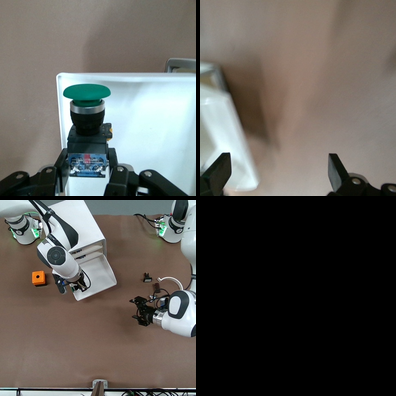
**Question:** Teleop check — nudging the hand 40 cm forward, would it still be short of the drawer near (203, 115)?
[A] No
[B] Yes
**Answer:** [A] No

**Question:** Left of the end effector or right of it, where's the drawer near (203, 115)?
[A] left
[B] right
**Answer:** [A] left

